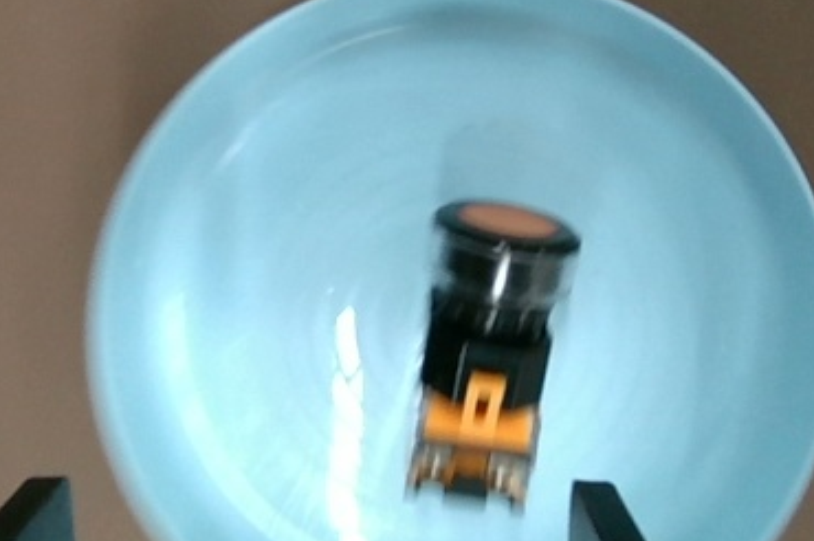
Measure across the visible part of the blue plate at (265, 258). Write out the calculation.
True span ≈ 19.1 cm
Edges: (139, 515), (782, 138)
Apparent span = sqrt((782 - 139)^2 + (515 - 138)^2) = 745 px
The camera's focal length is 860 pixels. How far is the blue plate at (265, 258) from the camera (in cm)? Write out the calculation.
Distance = focal length * true span / apparent span = 860 * 19.1 / 745 = 22.0 cm
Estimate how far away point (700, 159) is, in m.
0.215
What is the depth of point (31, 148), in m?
0.234
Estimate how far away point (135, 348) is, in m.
0.225
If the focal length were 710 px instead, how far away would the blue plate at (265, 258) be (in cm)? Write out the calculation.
Distance = focal length * true span / apparent span = 710 * 19.1 / 745 = 18.2 cm
